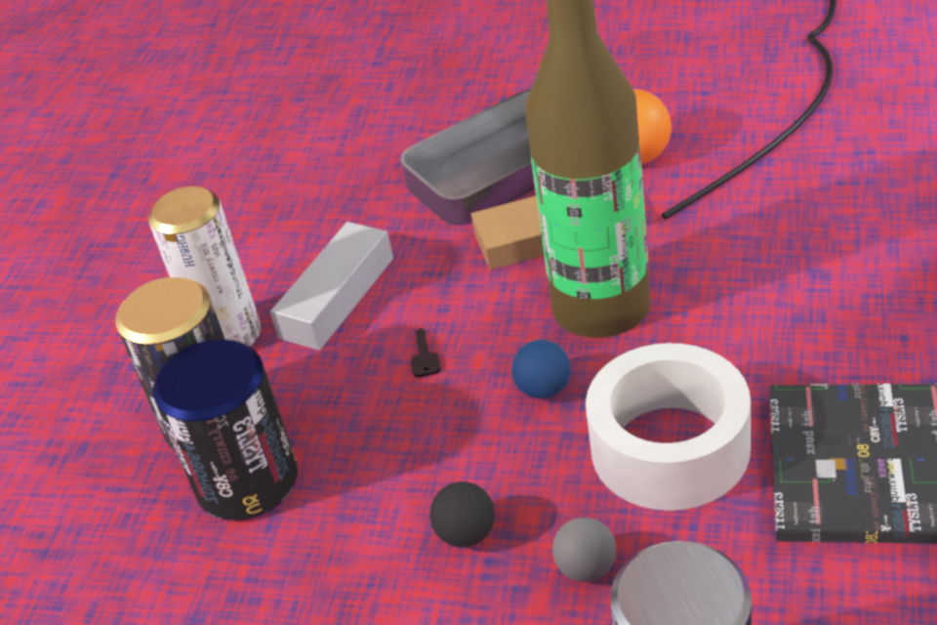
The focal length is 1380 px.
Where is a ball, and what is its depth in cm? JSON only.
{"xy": [584, 550], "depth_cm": 85.2}
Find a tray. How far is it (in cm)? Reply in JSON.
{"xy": [473, 163], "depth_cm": 121.6}
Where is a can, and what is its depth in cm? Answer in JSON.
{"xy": [205, 256], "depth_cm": 100.9}
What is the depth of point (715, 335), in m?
1.023
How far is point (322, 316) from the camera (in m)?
1.062
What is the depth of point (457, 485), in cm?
89.7
